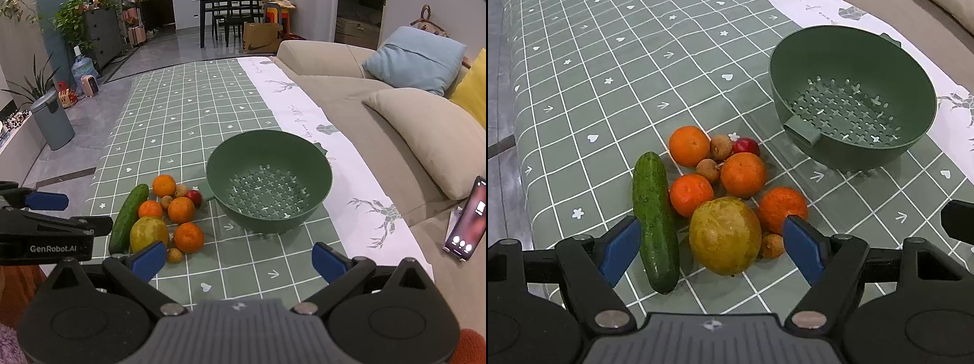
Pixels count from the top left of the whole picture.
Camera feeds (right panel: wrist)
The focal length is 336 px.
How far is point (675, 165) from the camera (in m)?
0.372
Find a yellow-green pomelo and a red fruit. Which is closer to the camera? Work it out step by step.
Yellow-green pomelo: at (725, 234), depth ~ 26.2 cm
Red fruit: at (746, 147), depth ~ 35.3 cm
Depths: 26.2 < 35.3
Answer: yellow-green pomelo
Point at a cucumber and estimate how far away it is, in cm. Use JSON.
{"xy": [655, 220], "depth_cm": 29.7}
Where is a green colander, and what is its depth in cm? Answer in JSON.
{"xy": [852, 96], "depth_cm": 41.9}
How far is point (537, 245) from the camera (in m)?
0.323
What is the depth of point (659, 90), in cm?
45.0
